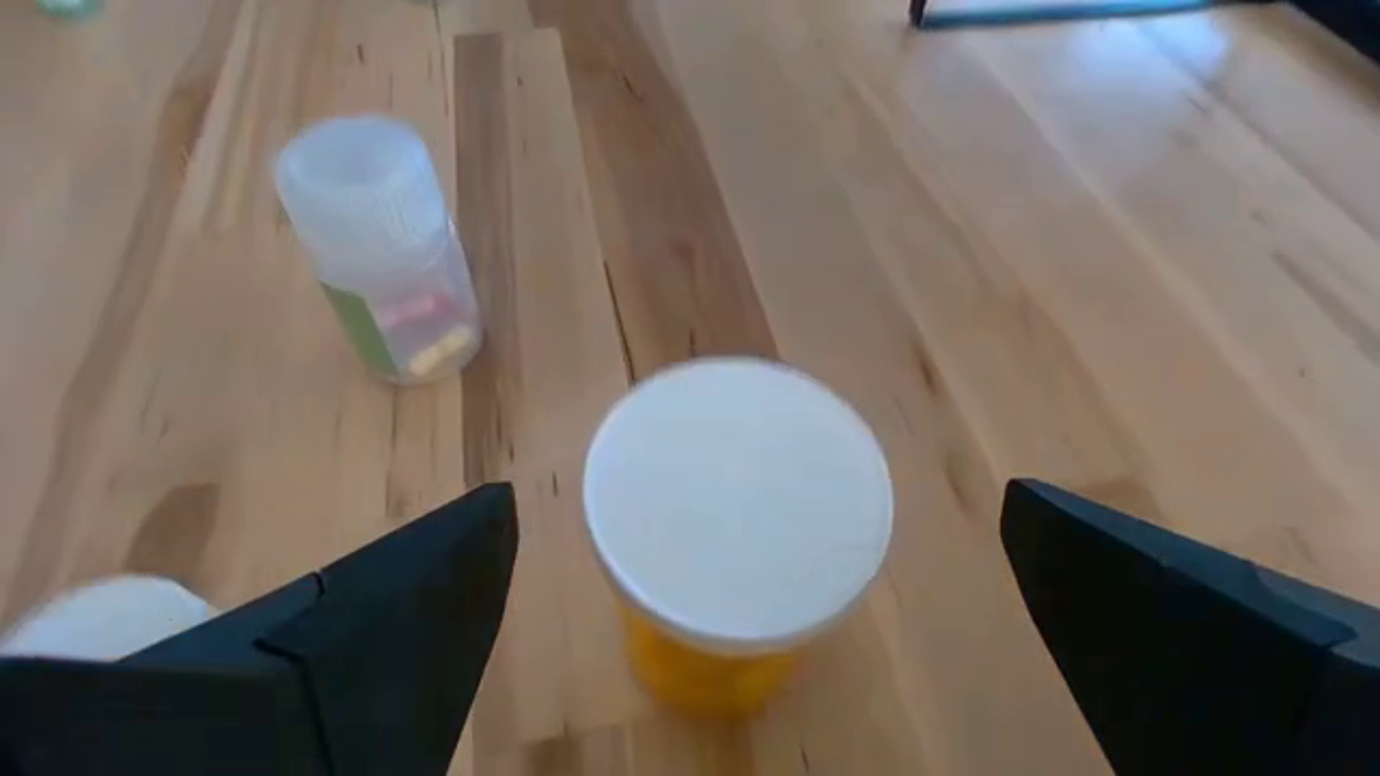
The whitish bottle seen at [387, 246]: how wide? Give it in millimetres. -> Approximately 33 millimetres.
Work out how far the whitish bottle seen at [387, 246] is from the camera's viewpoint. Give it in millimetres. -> Depth: 151 millimetres.
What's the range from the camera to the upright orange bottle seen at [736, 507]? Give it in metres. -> Looks like 0.099 metres.
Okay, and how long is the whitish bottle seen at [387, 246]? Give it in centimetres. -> I'd say 6.6 centimetres.
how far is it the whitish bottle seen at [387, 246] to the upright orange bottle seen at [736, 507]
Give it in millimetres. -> Straight line: 102 millimetres.
